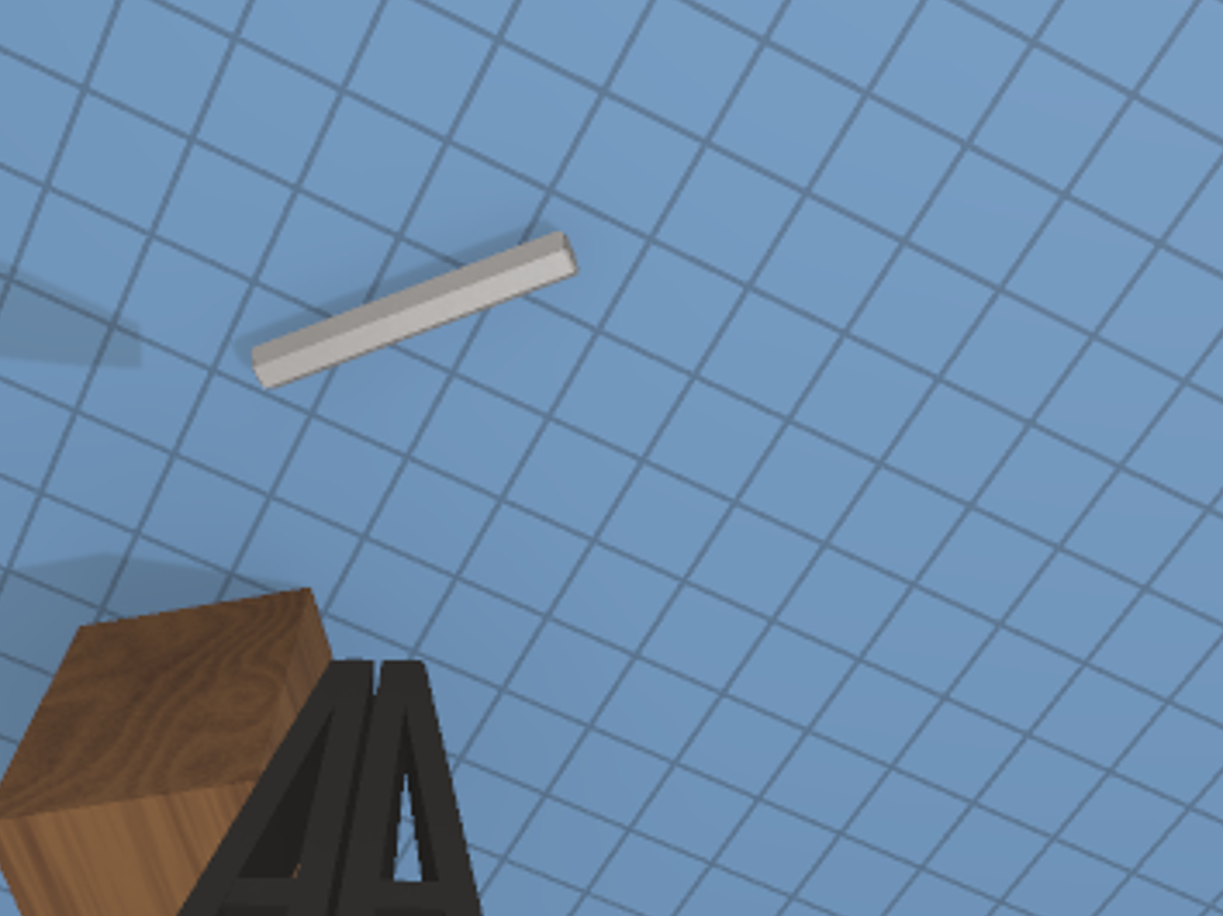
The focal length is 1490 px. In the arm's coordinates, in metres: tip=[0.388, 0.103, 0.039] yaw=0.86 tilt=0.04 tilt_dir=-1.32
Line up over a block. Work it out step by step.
Block: at (143, 779)
Where the gripper would land: (429, 407)
Gap right in the image ≈ -0.025 m
Gap up in the image ≈ -0.025 m
Image right, in the arm's axes = (cos(yaw), sin(yaw)) = (cos(0.86), sin(0.86)) = (0.652, 0.758)
Image up, in the arm's axes = (-sin(yaw), cos(yaw)) = (-0.758, 0.652)
Move = gap right × image right + gap up × image up = -0.025 × (0.652, 0.758) + (-0.025) × (-0.758, 0.652) = (0.003, -0.035) m
Target = tip + move = (0.388, 0.103) + (0.003, -0.035) = (0.391, 0.068) m
Distance to move = √(0.003² + (-0.035)²) = 0.035 m
Already lined up (within 0.02 m)? 0.035 ≥ 0.02, so no
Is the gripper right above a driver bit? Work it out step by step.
Driver bit: at (416, 309)
Where the gripper would land: (429, 407)
Gap right in the image ≈ -0.001 m
Gap up in the image ≈ 0.014 m
Image right, in the arm's axes = (cos(yaw), sin(yaw)) = (cos(0.86), sin(0.86)) = (0.652, 0.758)
Image up, in the arm's axes = (-sin(yaw), cos(yaw)) = (-0.758, 0.652)
Move = gap right × image right + gap up × image up = -0.001 × (0.652, 0.758) + 0.014 × (-0.758, 0.652) = (-0.011, 0.008) m
Target = tip + move = (0.388, 0.103) + (-0.011, 0.008) = (0.377, 0.111) m
Distance to move = √((-0.011)² + 0.008²) = 0.014 m
Lined up (within 0.02 m)? 0.014 < 0.02, so yes
